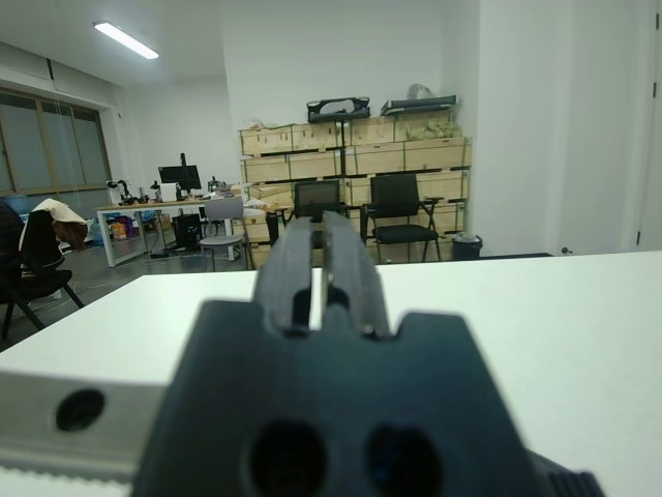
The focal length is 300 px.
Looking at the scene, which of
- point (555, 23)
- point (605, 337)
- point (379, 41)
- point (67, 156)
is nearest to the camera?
point (605, 337)

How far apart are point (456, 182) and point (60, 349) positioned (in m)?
2.623

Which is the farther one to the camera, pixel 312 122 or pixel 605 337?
pixel 312 122

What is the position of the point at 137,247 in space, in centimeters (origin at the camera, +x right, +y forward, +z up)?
(-197.8, 343.9, 2.3)

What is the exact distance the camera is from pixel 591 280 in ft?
1.602

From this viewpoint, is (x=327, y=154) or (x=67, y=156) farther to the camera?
(x=67, y=156)

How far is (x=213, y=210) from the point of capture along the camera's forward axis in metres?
2.428

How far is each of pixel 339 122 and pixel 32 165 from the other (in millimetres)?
3617

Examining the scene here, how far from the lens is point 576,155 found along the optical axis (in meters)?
2.100

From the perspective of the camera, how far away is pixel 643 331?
1.094ft

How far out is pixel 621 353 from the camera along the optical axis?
0.988 feet

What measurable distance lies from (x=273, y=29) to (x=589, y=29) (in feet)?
7.333

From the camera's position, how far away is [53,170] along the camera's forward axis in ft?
12.209

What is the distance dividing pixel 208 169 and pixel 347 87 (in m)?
2.342

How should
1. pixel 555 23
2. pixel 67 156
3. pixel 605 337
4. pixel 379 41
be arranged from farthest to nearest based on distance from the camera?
1. pixel 67 156
2. pixel 379 41
3. pixel 555 23
4. pixel 605 337

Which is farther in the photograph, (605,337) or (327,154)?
(327,154)

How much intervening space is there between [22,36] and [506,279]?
4.303 meters

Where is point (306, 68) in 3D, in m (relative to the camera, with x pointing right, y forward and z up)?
(-0.050, 2.555, 1.517)

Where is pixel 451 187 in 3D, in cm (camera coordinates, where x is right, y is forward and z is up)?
(111.9, 246.0, 50.1)

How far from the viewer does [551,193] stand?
218.6cm

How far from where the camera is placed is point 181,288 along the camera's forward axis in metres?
0.596

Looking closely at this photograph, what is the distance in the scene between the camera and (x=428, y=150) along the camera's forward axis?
2.434 metres

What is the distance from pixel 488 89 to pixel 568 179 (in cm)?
85.7
